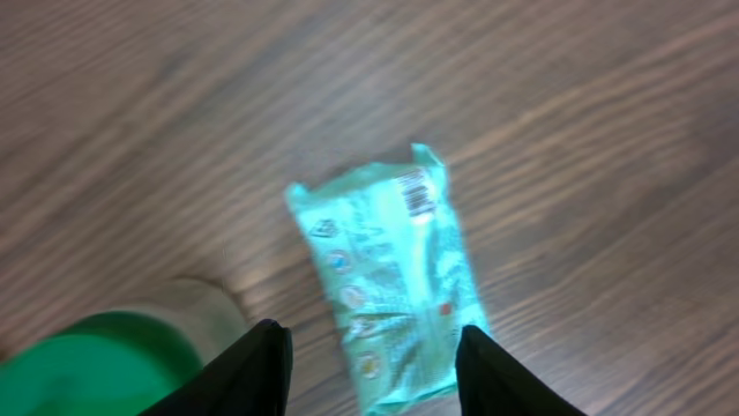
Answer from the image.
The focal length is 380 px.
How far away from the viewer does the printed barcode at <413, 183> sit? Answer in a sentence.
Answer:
The camera is separated from the printed barcode at <413, 183> by 18.4 cm.
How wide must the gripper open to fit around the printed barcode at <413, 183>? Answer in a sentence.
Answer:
The breadth of the printed barcode at <413, 183> is about 1.5 cm.
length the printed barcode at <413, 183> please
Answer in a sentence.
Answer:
The longest measurement of the printed barcode at <413, 183> is around 2.2 cm.
